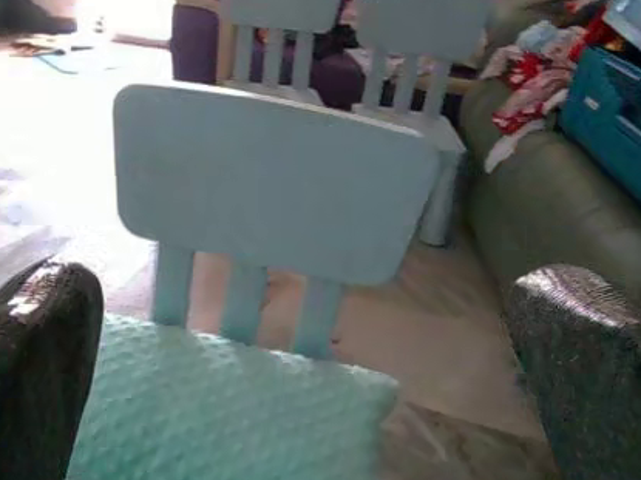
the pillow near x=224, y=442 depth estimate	60.3 cm
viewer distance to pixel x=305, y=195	67.1 cm
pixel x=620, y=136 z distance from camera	115.0 cm
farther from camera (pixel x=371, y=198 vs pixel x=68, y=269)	pixel x=371, y=198
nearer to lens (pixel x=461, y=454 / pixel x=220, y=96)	pixel x=220, y=96
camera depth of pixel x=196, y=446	59.6 cm
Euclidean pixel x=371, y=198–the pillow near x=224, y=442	28.8 cm
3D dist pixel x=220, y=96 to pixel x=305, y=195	13.6 cm
